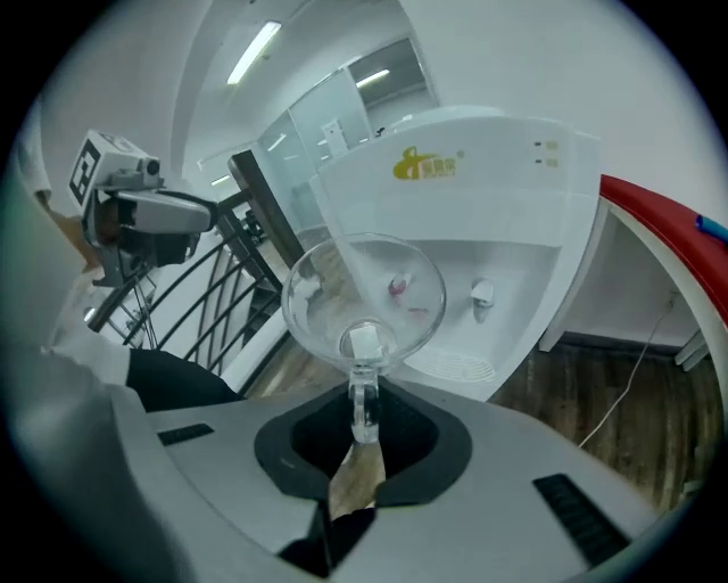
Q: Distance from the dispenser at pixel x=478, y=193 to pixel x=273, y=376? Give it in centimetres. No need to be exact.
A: 135 cm
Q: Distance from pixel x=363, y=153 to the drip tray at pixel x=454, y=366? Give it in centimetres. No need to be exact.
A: 38 cm
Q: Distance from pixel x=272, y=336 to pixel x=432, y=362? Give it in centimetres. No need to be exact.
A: 125 cm
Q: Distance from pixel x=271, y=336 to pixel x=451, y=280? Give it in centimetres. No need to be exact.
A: 137 cm
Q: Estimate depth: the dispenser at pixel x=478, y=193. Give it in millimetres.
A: 112 mm
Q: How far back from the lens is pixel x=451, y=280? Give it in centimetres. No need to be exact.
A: 21 cm
